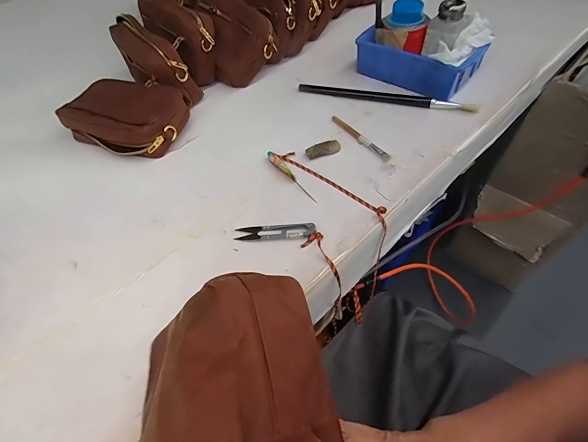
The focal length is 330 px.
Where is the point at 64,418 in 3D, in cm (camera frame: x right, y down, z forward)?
(-21.3, 18.3, 30.7)

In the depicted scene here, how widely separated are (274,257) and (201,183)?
17.6 cm

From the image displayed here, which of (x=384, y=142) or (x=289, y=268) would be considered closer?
(x=289, y=268)

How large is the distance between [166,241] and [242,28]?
1.383 ft

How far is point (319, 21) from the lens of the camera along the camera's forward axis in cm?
71.8

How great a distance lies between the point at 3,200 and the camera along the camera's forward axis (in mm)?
459

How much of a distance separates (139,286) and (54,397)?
4.98 inches

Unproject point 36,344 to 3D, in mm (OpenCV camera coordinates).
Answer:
(-275, 132, 353)

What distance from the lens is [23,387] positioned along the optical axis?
326 mm

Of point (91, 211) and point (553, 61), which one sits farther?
point (553, 61)

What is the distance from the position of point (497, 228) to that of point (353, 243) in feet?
2.510

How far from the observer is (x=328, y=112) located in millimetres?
567

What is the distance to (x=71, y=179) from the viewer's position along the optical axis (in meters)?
0.483

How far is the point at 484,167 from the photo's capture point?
87.5 cm

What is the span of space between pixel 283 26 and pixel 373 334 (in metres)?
0.579

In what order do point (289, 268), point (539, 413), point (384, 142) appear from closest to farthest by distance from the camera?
point (539, 413) < point (289, 268) < point (384, 142)

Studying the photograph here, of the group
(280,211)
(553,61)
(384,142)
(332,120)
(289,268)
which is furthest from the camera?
(553,61)

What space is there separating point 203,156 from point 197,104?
5.81 inches

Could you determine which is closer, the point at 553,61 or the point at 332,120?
the point at 332,120

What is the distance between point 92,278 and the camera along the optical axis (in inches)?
15.69

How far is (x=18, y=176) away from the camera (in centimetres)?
48.6

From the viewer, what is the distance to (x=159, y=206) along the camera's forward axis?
45.5 centimetres

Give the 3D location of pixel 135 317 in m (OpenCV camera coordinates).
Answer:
(-0.174, 0.106, 0.363)
